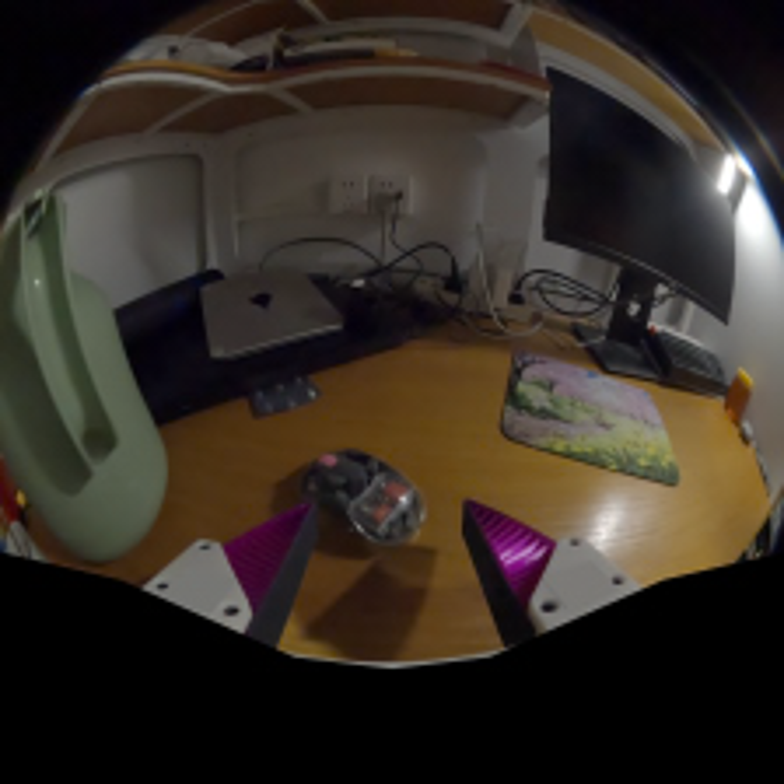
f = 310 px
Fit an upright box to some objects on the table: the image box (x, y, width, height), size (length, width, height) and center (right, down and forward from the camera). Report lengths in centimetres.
1. black computer mouse: [304, 448, 120, 98]; [8.9, 5.1, 2.7]; [-1.9, 7.9, 21.6] cm

